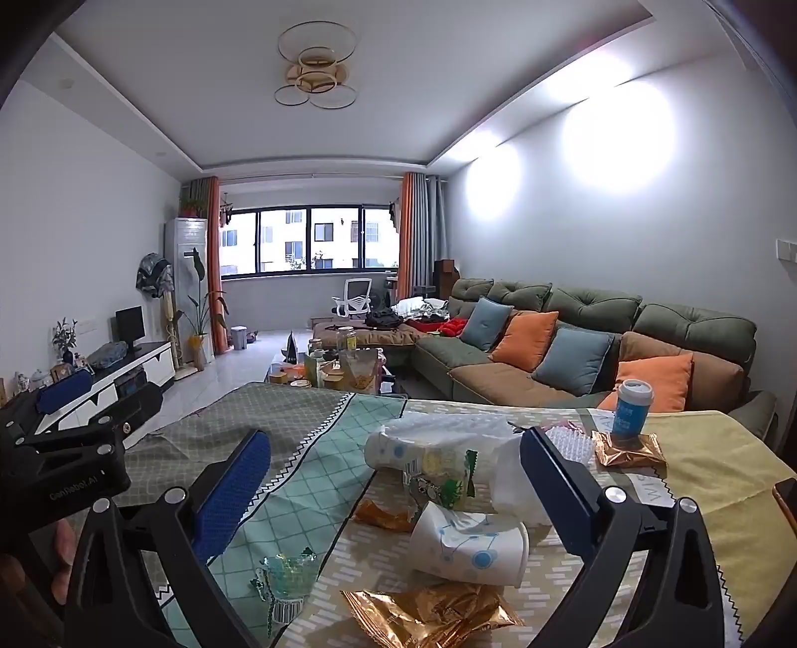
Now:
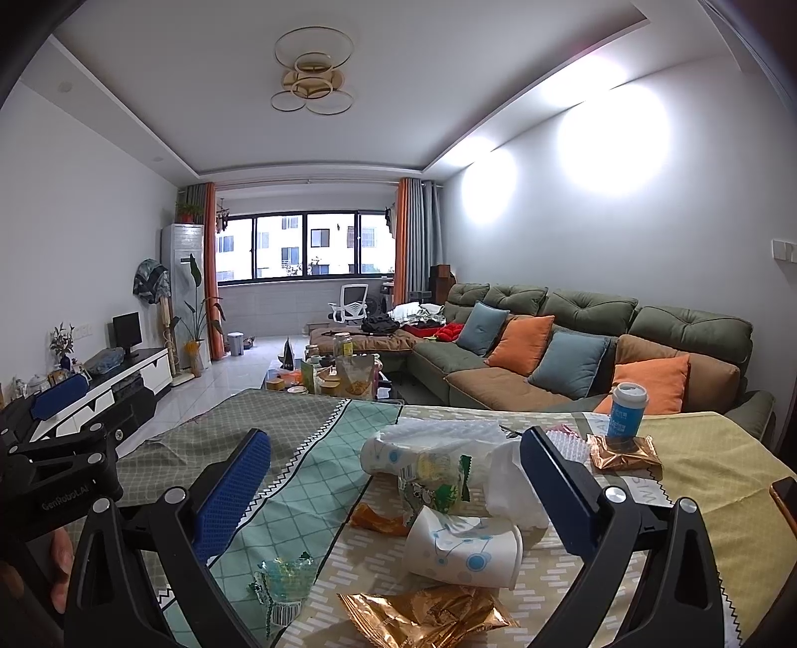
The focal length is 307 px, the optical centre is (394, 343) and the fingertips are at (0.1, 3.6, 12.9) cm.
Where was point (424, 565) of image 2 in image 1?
[429, 562]
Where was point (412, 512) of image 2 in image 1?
[417, 508]
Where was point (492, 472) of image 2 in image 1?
[498, 467]
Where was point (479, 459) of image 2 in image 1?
[486, 454]
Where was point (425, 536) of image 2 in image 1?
[431, 533]
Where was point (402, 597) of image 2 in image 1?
[406, 595]
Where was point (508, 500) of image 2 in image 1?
[515, 496]
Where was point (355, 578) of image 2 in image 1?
[359, 575]
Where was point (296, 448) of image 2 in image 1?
[299, 442]
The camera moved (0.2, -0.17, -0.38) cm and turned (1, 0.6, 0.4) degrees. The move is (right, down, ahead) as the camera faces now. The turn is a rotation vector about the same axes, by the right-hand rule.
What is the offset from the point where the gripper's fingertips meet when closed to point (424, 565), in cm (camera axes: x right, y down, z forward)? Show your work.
In image 1: (429, 562)
Lens distortion: too large to triangulate
Depth by eye: about 15.6 cm
Right of the camera: about 1.9 cm
Down from the camera: about 14.0 cm
From the fingertips = (right, down, depth) - fingertips = (1.9, 14.0, 15.6) - (0.1, 3.6, 12.9) = (1.8, 10.4, 2.7) cm
Between the fingers? no
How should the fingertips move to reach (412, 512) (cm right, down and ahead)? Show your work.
In image 1: (417, 508)
Lens distortion: too large to triangulate
Depth by eye: about 22.2 cm
Right of the camera: about 1.5 cm
Down from the camera: about 13.7 cm
From the fingertips = (right, down, depth) - fingertips = (1.5, 13.7, 22.2) - (0.1, 3.6, 12.9) = (1.4, 10.1, 9.3) cm
Between the fingers? no
